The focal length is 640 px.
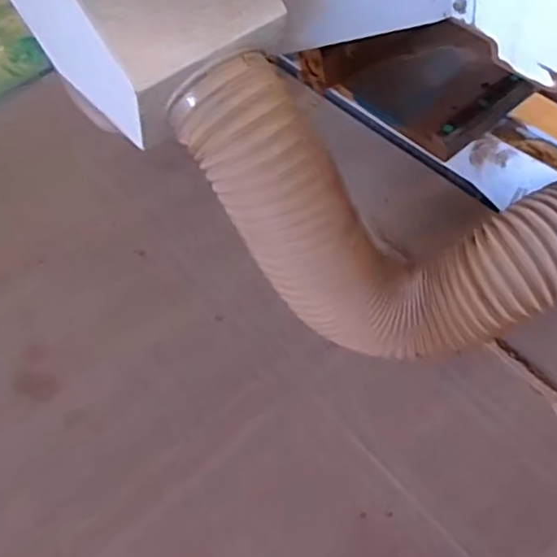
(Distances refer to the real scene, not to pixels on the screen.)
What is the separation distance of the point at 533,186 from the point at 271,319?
36.2 centimetres

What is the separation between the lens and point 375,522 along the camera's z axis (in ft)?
2.26

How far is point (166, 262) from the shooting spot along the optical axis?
3.144 ft

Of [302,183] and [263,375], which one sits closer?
[302,183]

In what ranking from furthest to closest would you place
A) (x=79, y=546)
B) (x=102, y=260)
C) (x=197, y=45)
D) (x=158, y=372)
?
(x=102, y=260), (x=158, y=372), (x=79, y=546), (x=197, y=45)

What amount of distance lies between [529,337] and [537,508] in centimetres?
19.9

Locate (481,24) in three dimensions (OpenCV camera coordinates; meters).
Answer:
(0.216, -0.271, 0.638)

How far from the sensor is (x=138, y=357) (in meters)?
0.85

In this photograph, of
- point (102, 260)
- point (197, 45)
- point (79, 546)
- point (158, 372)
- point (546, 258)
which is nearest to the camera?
point (197, 45)

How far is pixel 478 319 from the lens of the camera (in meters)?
0.64

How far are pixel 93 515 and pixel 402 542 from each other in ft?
1.08

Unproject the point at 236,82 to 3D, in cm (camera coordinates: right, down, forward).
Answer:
(-3.4, -16.8, 54.7)

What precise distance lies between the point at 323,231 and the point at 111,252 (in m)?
0.46

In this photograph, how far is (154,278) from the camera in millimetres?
948

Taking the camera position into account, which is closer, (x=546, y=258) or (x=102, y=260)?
(x=546, y=258)

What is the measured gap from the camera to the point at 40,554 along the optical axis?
2.384 ft

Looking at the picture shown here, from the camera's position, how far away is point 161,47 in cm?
51.8

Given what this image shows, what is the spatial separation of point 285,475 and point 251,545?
76 millimetres

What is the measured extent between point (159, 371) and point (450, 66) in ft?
1.73

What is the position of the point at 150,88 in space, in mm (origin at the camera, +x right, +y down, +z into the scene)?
(-99, -153, 522)

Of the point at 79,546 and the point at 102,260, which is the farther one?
the point at 102,260

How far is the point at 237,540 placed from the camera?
72.0 centimetres

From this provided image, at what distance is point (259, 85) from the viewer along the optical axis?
553 millimetres
